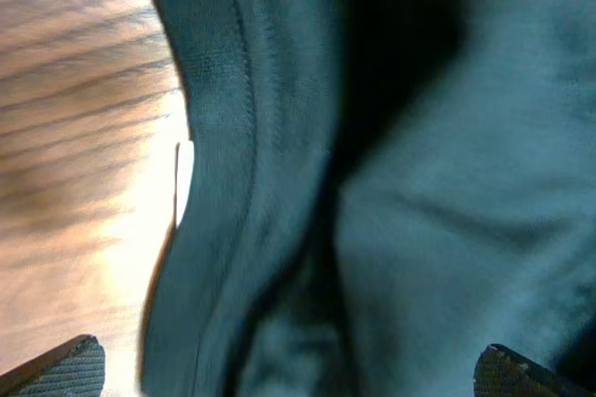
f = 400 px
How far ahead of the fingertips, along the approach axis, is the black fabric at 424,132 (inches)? 2.7 inches.
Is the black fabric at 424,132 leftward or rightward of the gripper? Right.
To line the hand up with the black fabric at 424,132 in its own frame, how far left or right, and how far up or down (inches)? 1.9 inches right, 1.5 inches up.
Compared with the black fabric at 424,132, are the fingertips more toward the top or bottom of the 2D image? Bottom.
